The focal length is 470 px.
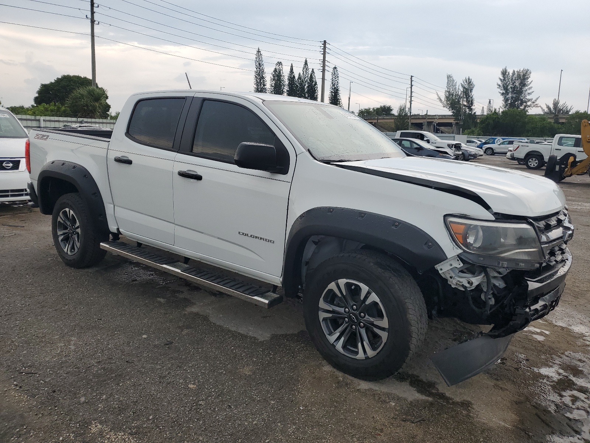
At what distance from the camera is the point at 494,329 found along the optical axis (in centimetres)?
281

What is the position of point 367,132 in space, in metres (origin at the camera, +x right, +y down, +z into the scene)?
(0.67, -0.81, 4.28)

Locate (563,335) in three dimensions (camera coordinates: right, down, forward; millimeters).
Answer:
(2290, 970, 3984)

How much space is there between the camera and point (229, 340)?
3623 millimetres

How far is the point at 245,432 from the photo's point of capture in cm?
255

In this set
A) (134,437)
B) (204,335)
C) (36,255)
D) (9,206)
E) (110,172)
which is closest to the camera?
(134,437)

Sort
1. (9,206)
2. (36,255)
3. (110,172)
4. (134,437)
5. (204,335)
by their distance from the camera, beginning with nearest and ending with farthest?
(134,437) → (204,335) → (110,172) → (36,255) → (9,206)

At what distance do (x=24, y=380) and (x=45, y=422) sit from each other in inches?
20.9

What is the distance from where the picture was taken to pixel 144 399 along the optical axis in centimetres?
282

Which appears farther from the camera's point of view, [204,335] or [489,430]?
[204,335]

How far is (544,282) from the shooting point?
268 centimetres

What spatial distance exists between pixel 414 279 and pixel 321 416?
1.00 meters

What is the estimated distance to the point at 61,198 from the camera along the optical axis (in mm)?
5000

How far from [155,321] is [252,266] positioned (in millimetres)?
1056

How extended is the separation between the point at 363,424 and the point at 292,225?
132 centimetres

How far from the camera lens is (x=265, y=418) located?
2676mm

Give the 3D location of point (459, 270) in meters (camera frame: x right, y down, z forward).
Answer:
(0.94, 0.28, 2.66)

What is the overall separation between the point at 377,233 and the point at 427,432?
115 centimetres

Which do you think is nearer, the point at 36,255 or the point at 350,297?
the point at 350,297

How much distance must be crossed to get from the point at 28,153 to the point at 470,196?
197 inches

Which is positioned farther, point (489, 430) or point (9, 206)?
point (9, 206)

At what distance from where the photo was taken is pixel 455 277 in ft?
8.63

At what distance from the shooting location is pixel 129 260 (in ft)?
18.4
